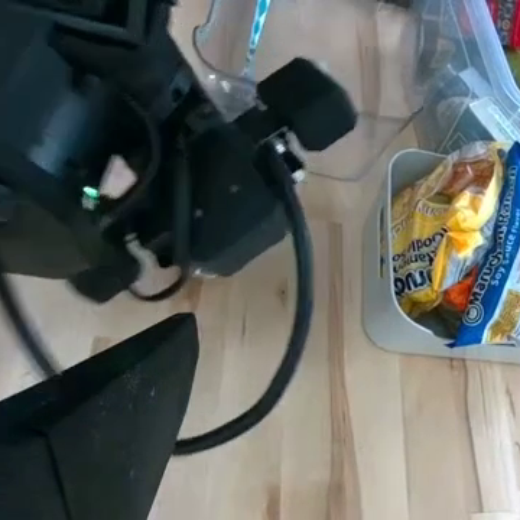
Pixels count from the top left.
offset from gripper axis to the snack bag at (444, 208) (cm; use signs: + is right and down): (+6.5, +2.3)
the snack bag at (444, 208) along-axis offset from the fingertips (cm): 20.5
